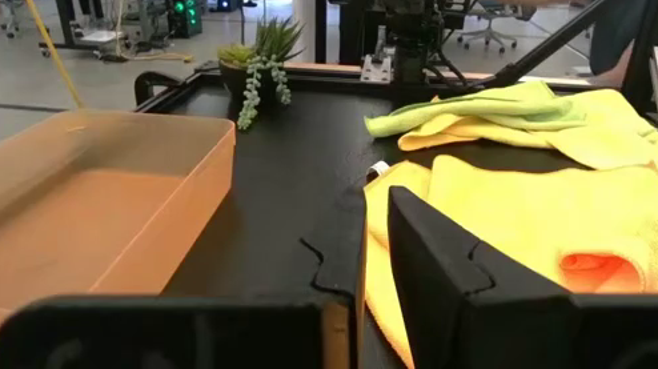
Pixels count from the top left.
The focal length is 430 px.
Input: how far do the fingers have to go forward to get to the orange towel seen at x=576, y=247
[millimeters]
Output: 174
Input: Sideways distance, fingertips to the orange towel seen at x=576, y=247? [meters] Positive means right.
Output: 0.17
